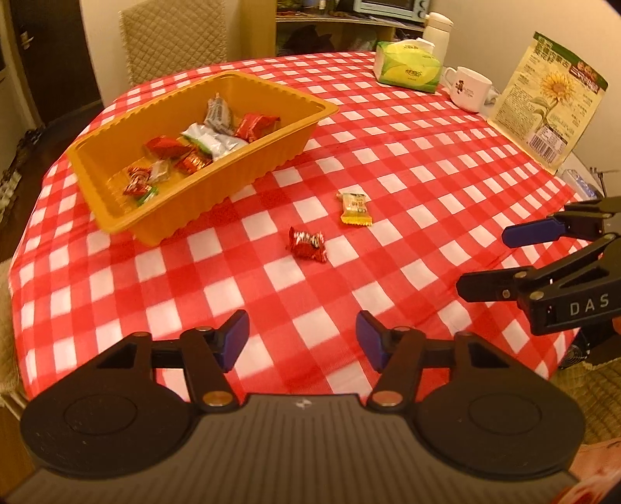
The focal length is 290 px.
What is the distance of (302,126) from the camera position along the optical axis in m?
0.27

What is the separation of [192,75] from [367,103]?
0.38 metres

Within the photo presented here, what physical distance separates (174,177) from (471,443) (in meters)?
0.35

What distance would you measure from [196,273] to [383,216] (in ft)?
0.64

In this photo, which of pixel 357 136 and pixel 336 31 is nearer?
pixel 357 136

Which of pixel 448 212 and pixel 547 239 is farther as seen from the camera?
pixel 448 212

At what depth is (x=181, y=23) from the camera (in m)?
0.81

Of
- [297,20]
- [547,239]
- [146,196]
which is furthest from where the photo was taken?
[297,20]

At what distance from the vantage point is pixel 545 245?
291mm

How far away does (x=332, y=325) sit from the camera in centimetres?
22.1

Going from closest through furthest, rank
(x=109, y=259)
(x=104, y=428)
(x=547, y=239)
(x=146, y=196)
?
(x=104, y=428)
(x=547, y=239)
(x=109, y=259)
(x=146, y=196)

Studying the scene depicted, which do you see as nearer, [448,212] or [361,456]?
[361,456]

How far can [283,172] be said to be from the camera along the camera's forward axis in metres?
0.32

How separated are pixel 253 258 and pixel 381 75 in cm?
50.6

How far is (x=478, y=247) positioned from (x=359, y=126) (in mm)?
247

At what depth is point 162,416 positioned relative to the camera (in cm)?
5.0

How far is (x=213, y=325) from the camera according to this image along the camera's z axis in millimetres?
216

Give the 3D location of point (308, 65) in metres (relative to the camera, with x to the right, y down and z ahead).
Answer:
(0.010, -0.417, 0.580)

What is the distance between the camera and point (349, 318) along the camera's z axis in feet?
0.74

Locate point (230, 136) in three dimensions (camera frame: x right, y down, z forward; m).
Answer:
(-0.093, -0.139, 0.343)

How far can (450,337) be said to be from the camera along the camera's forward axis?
21.5cm

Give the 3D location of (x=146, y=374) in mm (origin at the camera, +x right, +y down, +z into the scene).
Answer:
(-43, 35, 66)
